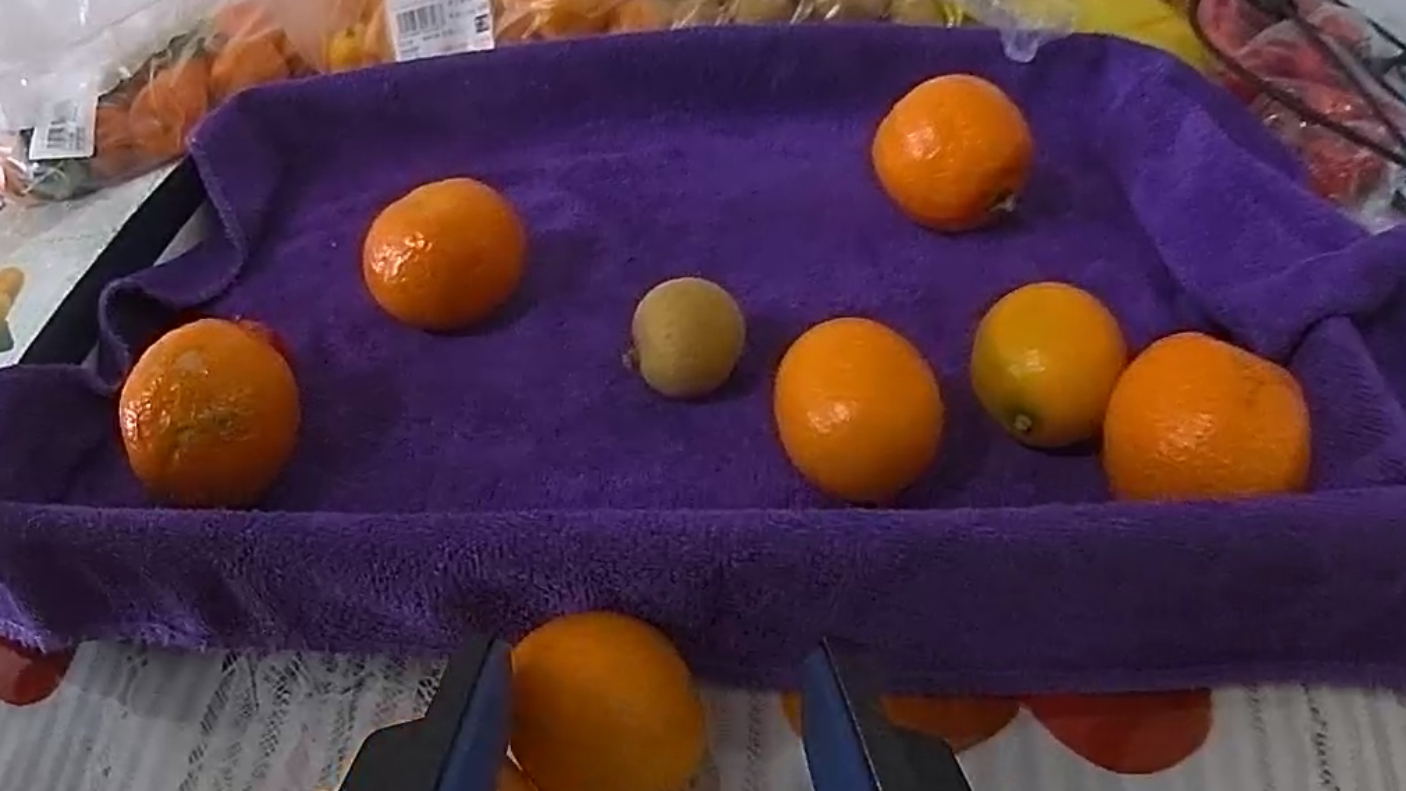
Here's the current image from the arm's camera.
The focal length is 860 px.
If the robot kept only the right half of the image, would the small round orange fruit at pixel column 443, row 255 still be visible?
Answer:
no
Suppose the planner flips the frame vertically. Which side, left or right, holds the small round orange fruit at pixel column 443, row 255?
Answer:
left
